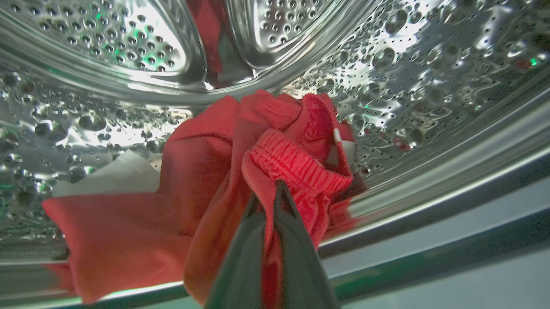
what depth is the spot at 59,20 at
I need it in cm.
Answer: 18.7 cm
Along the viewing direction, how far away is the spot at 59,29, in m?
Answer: 0.193 m
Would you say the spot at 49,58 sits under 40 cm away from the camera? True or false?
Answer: true
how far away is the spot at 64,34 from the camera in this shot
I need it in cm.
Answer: 19.8 cm
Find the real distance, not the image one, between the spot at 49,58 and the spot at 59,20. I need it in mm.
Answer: 47 mm
